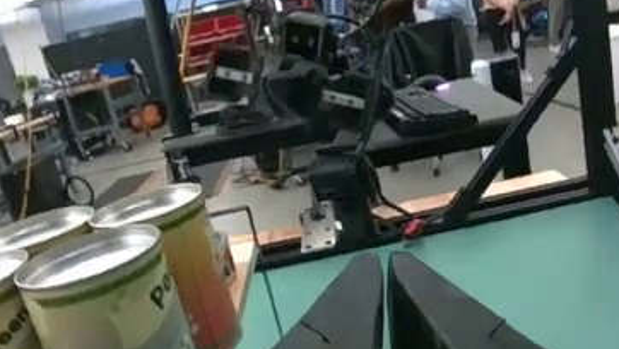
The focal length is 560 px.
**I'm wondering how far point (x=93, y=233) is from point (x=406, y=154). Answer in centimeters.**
About 89.2 centimeters apart.

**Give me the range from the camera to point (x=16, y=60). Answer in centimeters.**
I'd say 500.5 centimeters.

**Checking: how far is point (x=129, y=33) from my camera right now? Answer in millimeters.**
It's 5158 millimeters away.

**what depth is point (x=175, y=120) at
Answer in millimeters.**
I'd estimate 1242 millimeters.

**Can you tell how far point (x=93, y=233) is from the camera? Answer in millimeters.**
Roughly 323 millimeters from the viewpoint.

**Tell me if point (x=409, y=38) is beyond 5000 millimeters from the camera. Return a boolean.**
false

